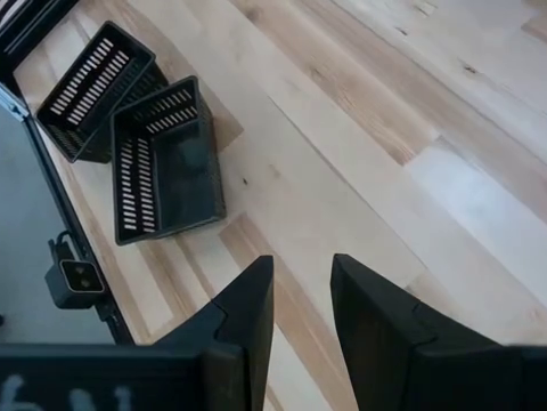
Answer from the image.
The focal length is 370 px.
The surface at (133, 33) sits 51.9 cm from the camera.
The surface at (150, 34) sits 50.5 cm from the camera.
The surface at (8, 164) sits 193.6 cm from the camera.
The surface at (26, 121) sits 56.0 cm from the camera.
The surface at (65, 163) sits 50.3 cm from the camera.
